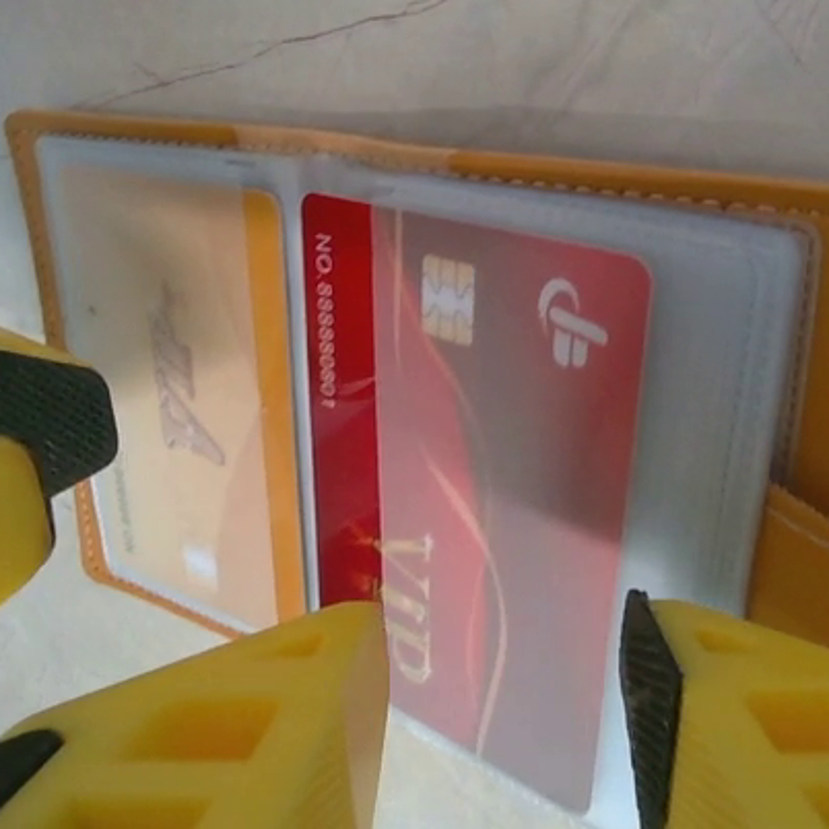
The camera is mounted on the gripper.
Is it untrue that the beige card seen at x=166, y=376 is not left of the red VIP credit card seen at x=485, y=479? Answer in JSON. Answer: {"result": "yes"}
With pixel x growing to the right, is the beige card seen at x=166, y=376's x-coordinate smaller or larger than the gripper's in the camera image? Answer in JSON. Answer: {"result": "smaller"}
